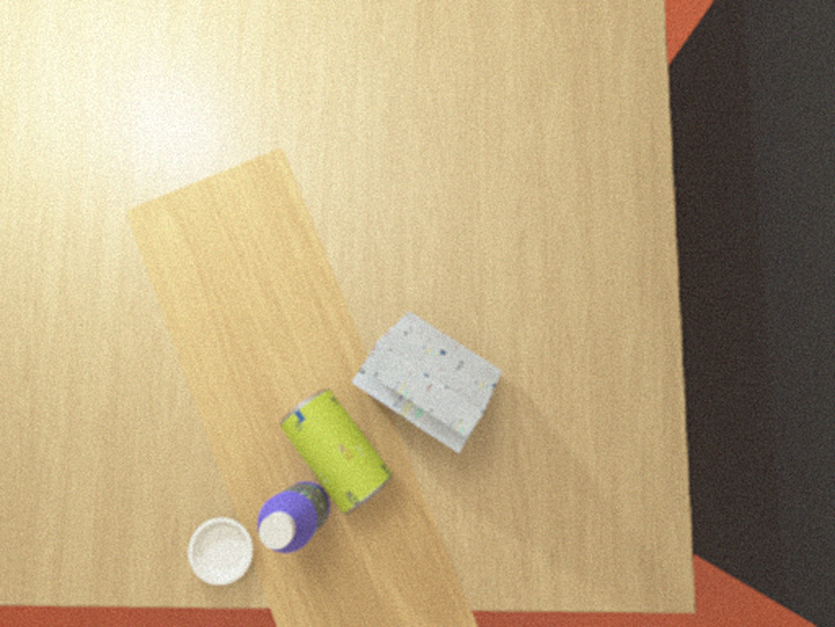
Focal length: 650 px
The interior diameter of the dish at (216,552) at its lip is 6.2 cm.
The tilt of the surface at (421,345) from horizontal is 60°.
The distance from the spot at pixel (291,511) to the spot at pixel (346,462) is 7.8 cm.
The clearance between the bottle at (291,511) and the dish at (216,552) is 3.6 cm.
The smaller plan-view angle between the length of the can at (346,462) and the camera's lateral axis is 52°.
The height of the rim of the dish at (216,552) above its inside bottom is 1.1 cm.
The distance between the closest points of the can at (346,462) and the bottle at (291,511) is 0.9 cm.
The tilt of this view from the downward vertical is 8°.
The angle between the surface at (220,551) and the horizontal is 0°.
